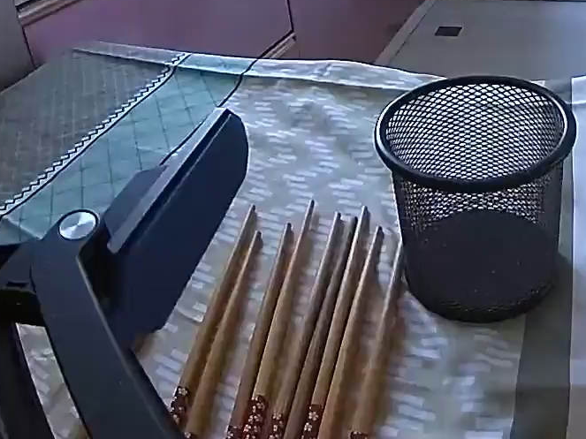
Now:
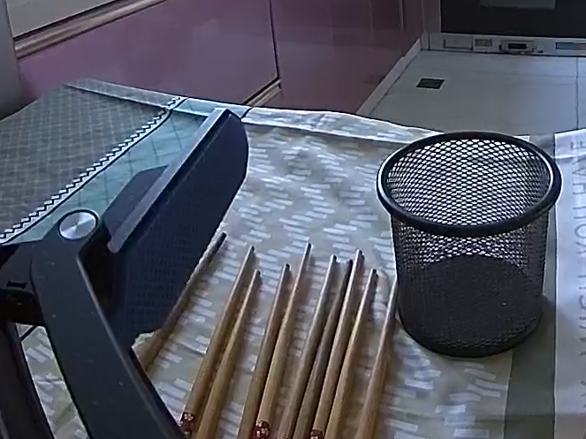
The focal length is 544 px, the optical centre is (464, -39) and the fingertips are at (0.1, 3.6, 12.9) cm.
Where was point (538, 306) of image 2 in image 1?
[553, 266]
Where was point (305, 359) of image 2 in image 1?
[305, 327]
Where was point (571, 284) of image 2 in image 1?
out of view
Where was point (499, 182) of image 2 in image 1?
[510, 129]
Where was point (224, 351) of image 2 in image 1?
[221, 318]
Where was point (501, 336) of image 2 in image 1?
[514, 299]
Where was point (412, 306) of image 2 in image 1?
[418, 267]
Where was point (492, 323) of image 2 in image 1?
[504, 286]
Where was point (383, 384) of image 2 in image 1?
[387, 352]
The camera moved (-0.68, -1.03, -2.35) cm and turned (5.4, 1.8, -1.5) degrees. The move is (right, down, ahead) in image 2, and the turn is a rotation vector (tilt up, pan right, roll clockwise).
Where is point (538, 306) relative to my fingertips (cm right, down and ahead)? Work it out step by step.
Match in image 1: (553, 266)
Lens distortion: too large to triangulate
Depth ≈ 25.3 cm
Right of the camera ≈ 4.1 cm
Down from the camera ≈ 19.0 cm
From the fingertips = (right, down, depth) − fingertips = (4.1, 19.0, 25.3) − (0.1, 3.6, 12.9) = (4.0, 15.4, 12.4) cm
Is that point where the fingertips would close? no
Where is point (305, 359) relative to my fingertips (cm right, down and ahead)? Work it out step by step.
Match in image 1: (305, 327)
Lens distortion: too large to triangulate
Depth ≈ 21.8 cm
Right of the camera ≈ -8.3 cm
Down from the camera ≈ 20.8 cm
From the fingertips = (right, down, depth) − fingertips = (-8.3, 20.8, 21.8) − (0.1, 3.6, 12.9) = (-8.4, 17.2, 8.9) cm
Is that point where the fingertips would close? no
